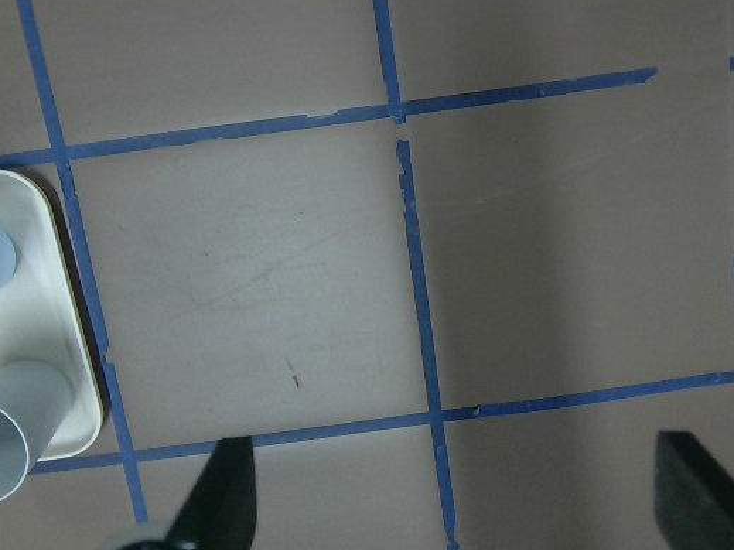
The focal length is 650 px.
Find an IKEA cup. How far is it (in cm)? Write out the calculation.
Position in the image: (2, 407)
Endpoints: (7, 365), (7, 495)
Span in the image = 495 - 365 = 130 px
True span ≈ 9.2 cm
Depth = focal length · true span / span in the image = 650 · 9.2 / 130 = 46.0 cm
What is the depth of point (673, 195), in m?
0.48
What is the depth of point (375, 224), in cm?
48.4
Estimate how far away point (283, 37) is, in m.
0.46
